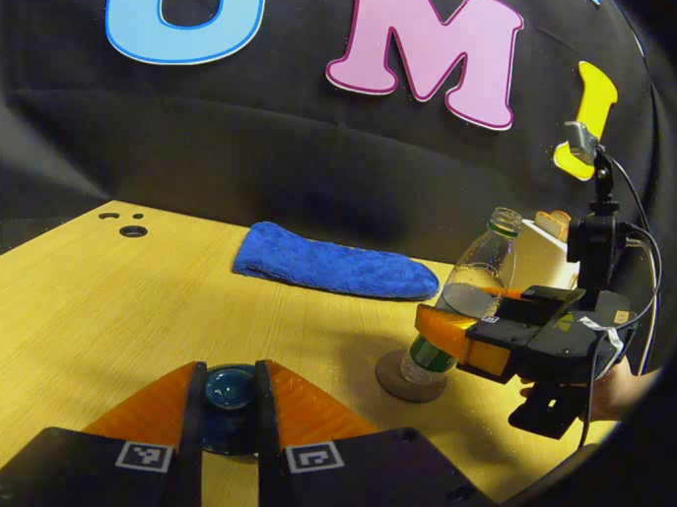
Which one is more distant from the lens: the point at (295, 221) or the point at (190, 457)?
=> point at (295, 221)
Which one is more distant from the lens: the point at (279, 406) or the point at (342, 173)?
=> point at (342, 173)
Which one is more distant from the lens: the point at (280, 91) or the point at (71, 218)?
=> point at (71, 218)
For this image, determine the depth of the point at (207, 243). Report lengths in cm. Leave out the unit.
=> 53.9
